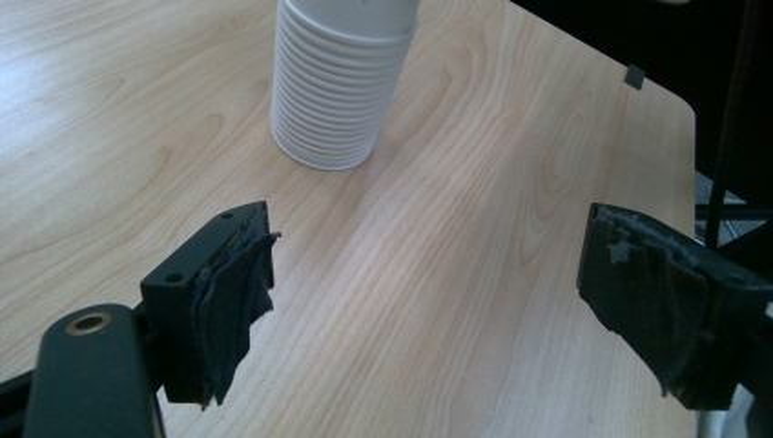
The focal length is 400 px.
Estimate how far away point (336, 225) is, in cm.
23.9
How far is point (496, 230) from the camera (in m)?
0.270
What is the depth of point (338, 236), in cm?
23.5
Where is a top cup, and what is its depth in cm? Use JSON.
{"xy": [365, 20], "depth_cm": 18.0}
